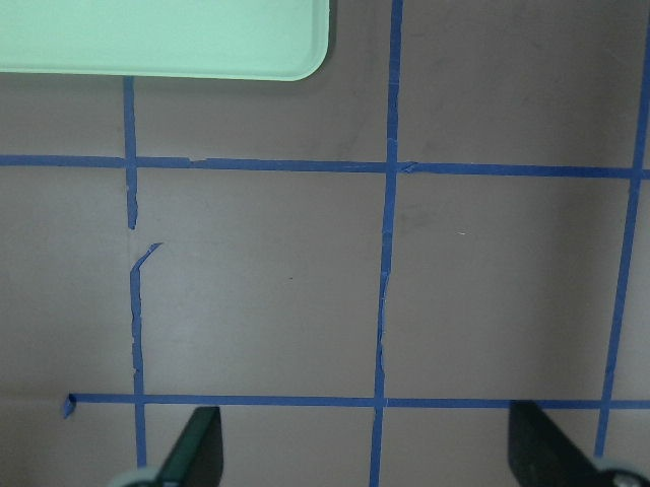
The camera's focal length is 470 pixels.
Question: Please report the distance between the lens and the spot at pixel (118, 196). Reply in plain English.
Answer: I'd say 44.5 centimeters.

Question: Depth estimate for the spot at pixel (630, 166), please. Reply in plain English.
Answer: The spot at pixel (630, 166) sits about 45.1 centimeters away.

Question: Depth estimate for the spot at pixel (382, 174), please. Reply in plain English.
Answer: Close to 44.7 centimeters.

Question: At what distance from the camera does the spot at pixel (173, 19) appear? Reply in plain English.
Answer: The depth is 41.9 centimeters.

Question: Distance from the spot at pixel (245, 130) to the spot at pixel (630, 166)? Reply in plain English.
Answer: 36.9 centimeters or so.

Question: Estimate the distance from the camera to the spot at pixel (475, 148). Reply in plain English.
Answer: Looks like 44.5 centimeters.

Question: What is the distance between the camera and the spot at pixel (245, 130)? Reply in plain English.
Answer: It's about 43.8 centimeters away.

